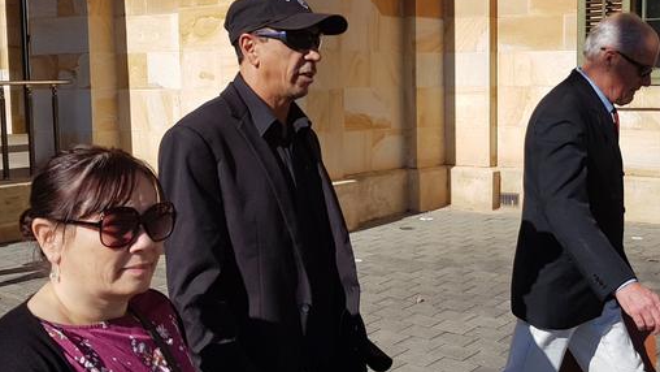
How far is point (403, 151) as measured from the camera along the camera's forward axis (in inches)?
436

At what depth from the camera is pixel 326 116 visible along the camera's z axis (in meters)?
9.70

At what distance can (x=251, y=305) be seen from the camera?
2.45m

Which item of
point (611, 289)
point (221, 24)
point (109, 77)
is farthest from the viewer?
point (109, 77)

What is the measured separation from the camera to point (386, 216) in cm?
1065

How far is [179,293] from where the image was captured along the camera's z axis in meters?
2.35

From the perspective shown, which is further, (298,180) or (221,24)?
(221,24)

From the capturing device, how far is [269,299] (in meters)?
2.44

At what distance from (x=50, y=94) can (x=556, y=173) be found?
8610mm

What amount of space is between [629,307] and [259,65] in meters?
1.43

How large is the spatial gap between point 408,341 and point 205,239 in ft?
12.1

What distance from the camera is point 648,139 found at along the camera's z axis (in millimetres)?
9900

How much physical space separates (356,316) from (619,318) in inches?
45.4

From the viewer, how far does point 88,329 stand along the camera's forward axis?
1753mm

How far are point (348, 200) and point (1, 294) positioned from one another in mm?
3819

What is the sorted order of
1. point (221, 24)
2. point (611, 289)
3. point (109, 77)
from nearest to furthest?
point (611, 289) < point (221, 24) < point (109, 77)

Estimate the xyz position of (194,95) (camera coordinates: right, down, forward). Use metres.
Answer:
(-1.34, -0.89, 9.23)

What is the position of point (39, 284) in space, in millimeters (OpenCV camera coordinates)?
(-2349, 794, 7562)

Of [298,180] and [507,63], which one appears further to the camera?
[507,63]

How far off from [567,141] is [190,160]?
4.85 feet

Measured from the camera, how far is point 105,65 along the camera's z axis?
1061cm

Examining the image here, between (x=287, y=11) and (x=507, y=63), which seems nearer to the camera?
(x=287, y=11)

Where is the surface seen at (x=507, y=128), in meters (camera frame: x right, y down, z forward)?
(2.11, -0.69, 10.99)
